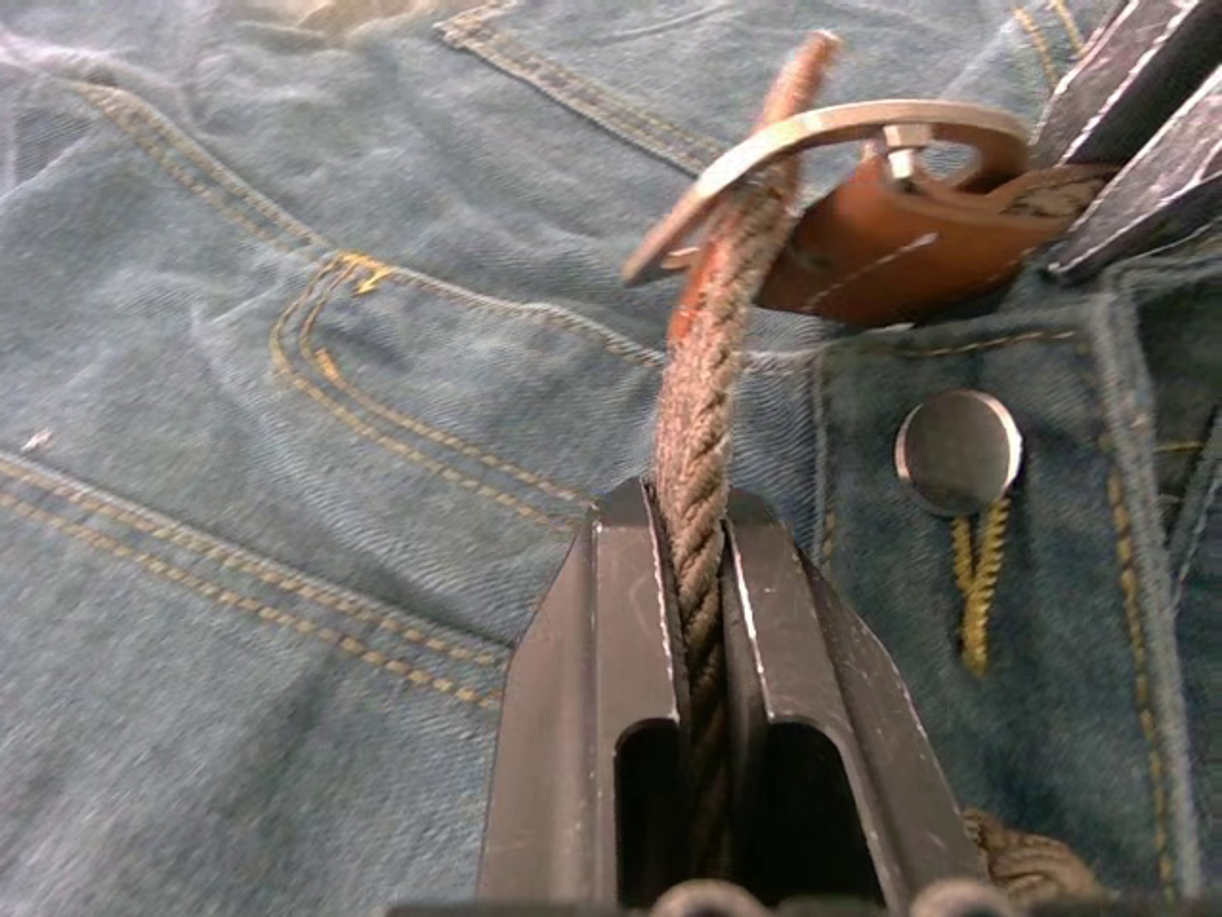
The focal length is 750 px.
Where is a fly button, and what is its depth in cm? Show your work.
Location: (961, 440)
Opposite edges: (904, 480), (1015, 424)
Size in pixels = sqrt((1015 - 904)**2 + (480 - 424)**2) = 124 px
Actual size ~ 1.6 cm
Distance from the camera = focal length * actual size / size in pixels = 750 * 1.6 / 124 = 9.7 cm
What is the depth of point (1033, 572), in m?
0.09
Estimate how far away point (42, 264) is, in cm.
17.7
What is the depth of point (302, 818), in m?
0.10
